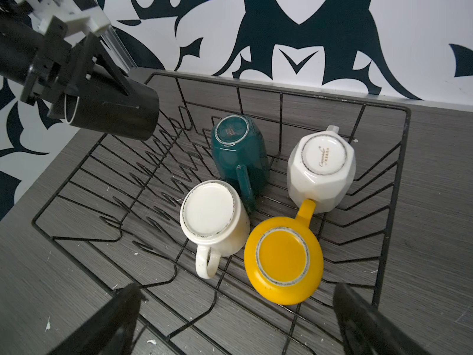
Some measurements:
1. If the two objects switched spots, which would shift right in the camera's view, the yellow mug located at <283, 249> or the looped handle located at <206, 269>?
the looped handle
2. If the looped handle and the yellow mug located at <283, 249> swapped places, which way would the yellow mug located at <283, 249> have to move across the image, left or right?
left
